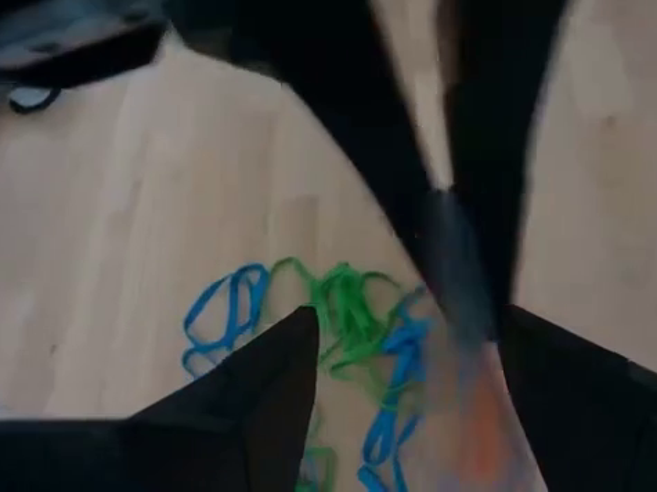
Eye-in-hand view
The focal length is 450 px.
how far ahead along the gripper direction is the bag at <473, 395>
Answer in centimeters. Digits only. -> 15
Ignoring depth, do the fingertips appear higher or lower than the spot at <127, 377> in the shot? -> higher
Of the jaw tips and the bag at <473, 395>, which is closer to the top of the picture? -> the jaw tips
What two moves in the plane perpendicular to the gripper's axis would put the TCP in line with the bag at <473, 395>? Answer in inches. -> 2 right; 5 down
